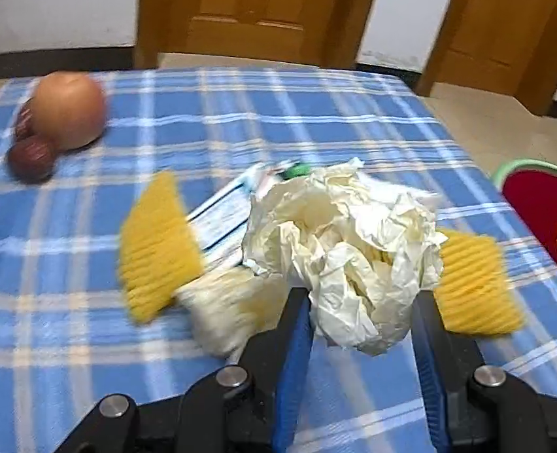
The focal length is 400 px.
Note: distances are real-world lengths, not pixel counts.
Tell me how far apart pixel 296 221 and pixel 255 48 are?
1886 mm

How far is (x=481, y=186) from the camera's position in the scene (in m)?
0.37

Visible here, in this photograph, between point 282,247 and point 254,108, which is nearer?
point 282,247

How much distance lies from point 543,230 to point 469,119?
1472 mm

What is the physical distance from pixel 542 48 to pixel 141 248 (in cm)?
256.1

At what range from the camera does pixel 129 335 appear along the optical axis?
0.727 feet

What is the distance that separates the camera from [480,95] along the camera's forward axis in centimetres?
203.2

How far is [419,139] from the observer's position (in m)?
0.42

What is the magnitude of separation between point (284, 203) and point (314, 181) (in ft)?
0.04

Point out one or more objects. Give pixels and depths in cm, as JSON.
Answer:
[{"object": "blue plaid table", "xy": [45, 340], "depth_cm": 20.8}]

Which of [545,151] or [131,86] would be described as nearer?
[131,86]

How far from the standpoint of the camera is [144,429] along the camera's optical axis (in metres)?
0.07

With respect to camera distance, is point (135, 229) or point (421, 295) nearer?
point (421, 295)

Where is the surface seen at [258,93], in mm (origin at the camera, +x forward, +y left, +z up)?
(436, 26, 147)

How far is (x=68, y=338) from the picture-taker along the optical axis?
0.696 feet

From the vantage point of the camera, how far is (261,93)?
437mm

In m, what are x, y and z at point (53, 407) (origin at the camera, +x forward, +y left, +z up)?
(0.181, 0.130, -0.099)

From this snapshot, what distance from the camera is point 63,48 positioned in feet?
4.72
